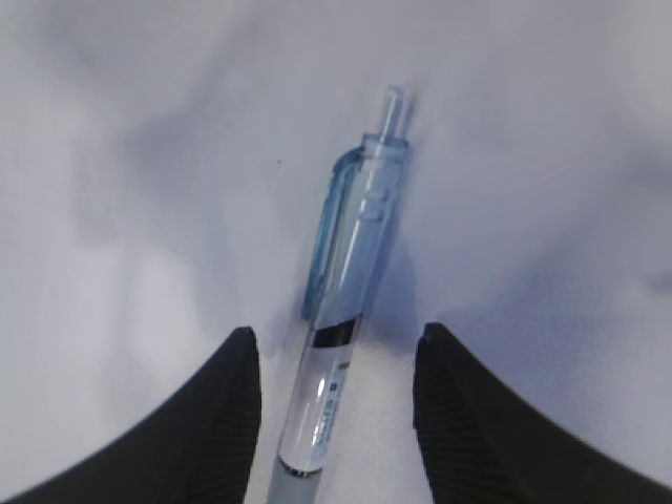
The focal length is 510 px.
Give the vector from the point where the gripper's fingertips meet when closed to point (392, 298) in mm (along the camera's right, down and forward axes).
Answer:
(15, -8, 9)

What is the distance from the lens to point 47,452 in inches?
6.00

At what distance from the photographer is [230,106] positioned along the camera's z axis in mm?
129

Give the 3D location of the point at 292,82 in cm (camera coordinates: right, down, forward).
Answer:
(-1.1, -3.7, 12.6)

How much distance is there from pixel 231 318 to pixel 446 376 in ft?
0.217

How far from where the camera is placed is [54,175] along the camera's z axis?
5.46 inches

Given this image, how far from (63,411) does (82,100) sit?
0.088 metres

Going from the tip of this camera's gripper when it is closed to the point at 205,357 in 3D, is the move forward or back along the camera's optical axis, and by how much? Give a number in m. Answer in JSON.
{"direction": "forward", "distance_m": 0.019}

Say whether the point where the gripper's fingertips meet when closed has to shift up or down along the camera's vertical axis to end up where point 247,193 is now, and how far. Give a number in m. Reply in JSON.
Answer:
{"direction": "up", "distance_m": 0.035}

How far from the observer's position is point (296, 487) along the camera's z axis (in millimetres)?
130

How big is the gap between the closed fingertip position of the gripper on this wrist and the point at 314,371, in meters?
0.010

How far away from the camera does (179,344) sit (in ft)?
0.462

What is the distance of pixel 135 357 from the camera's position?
143mm

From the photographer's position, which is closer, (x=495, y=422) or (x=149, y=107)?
(x=495, y=422)

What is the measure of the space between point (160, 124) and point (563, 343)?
11.5cm

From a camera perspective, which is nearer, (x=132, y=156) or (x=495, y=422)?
(x=495, y=422)

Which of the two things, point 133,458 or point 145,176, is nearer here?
point 133,458

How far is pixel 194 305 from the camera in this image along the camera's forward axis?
139 mm

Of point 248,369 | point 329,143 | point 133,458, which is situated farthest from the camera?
point 329,143

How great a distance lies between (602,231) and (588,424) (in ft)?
0.159

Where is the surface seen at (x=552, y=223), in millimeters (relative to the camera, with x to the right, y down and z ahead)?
(51, -2, 123)

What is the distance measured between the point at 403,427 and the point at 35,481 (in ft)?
0.367

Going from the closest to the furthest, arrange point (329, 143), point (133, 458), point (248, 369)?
point (133, 458), point (248, 369), point (329, 143)

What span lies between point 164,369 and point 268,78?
83 mm

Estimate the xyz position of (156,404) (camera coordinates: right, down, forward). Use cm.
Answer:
(-5.1, 4.8, 14.5)

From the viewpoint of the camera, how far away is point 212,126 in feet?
0.428

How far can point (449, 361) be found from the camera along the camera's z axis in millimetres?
96
